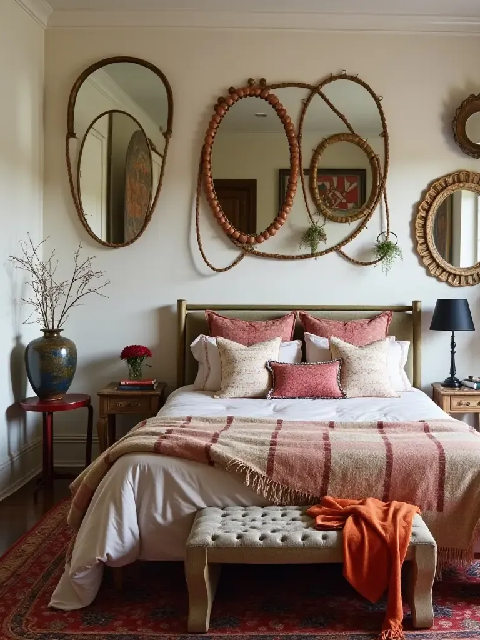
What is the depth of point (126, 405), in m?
4.426
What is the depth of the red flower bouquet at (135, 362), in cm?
456.6
